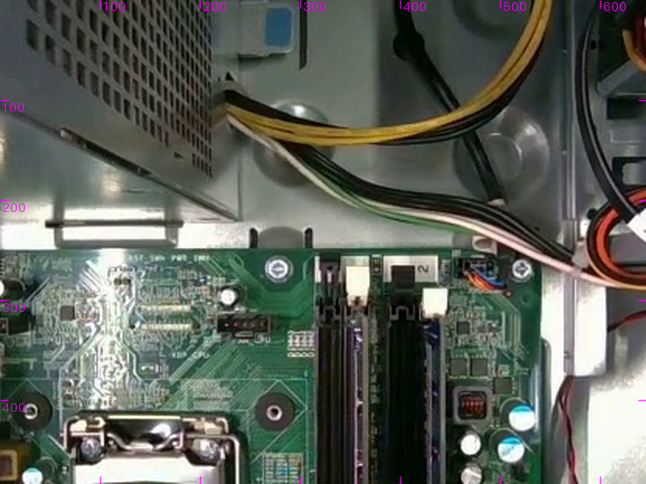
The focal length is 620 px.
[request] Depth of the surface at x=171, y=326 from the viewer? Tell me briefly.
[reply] Approximately 18.6 cm.
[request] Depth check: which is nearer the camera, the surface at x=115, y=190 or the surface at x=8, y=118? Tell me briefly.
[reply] The surface at x=8, y=118, by the look of it.
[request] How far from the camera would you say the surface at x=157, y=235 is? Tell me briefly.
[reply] Close to 19.2 cm.
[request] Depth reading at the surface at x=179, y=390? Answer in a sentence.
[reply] That's 18.5 cm.
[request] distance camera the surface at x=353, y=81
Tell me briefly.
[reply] About 19.8 cm from the camera.
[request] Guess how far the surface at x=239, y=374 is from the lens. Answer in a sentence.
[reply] I'd estimate 18.4 cm.
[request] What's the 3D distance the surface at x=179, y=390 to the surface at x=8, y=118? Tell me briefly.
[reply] roughly 13.3 cm
